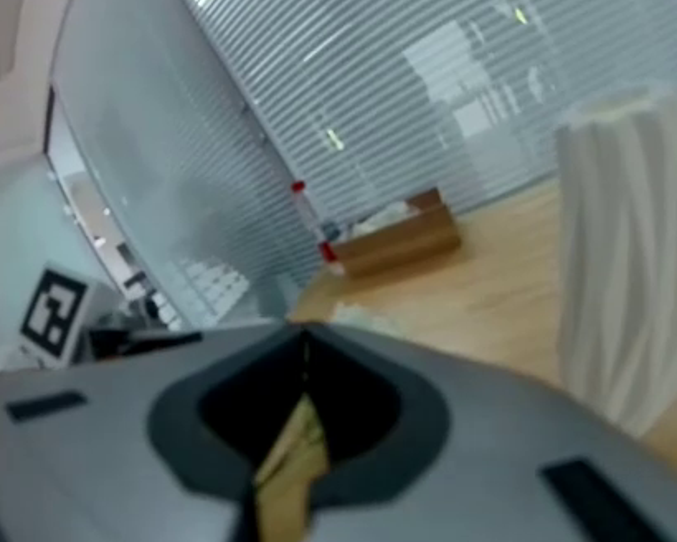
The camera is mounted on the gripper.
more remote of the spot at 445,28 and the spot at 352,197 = spot at 352,197
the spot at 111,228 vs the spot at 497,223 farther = spot at 111,228
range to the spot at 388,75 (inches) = 15.2
